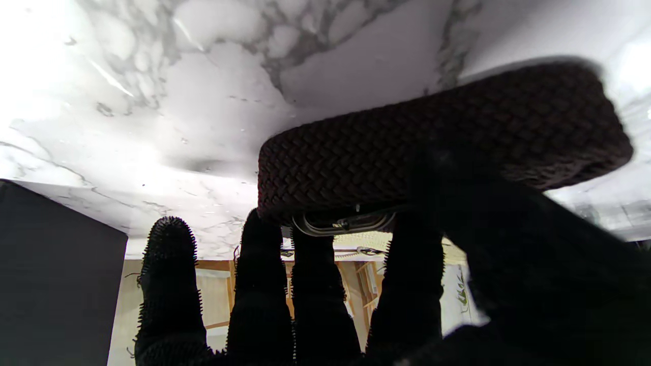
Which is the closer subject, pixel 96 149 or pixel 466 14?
pixel 466 14

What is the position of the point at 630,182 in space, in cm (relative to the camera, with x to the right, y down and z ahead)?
(24.5, -0.3, 21.3)

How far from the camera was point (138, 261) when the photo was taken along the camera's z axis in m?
0.524

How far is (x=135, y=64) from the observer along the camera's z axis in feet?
0.259

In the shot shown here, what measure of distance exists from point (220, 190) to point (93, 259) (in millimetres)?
129

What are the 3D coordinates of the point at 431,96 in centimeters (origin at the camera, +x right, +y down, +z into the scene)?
(3.6, -2.9, 8.8)

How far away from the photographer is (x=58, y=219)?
0.175m

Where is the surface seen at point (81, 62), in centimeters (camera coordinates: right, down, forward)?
(-6.6, -3.5, 7.7)

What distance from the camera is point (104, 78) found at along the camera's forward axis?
0.083 metres

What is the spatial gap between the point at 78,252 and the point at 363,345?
852 millimetres

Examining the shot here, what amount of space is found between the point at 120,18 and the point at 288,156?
5.8 centimetres

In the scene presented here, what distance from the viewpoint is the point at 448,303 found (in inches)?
46.20

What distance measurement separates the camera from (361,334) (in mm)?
866

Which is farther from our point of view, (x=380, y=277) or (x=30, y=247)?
(x=380, y=277)

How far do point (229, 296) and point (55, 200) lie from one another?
50.6 centimetres

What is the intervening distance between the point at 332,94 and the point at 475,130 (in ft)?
0.152

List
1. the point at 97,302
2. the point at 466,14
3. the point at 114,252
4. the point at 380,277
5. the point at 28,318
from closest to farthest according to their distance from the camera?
the point at 466,14 → the point at 28,318 → the point at 97,302 → the point at 114,252 → the point at 380,277

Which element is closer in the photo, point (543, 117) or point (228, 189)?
point (543, 117)

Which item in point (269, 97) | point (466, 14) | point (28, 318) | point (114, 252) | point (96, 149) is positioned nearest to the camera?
point (466, 14)

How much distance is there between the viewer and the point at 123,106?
0.312ft

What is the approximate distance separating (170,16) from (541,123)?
0.100 meters

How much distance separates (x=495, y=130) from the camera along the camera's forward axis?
3.14 inches

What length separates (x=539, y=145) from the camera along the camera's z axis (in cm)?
7.5
